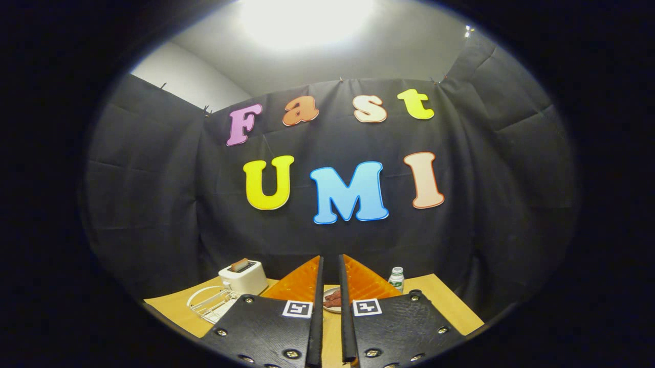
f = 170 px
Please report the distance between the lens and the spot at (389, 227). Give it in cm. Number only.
71.9
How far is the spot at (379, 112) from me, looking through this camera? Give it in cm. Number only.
80.3
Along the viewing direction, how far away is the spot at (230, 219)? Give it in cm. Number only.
82.4
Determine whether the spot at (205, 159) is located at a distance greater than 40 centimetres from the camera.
yes
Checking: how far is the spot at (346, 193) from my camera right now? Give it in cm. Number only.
77.0
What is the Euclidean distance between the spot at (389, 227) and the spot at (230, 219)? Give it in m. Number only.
0.853
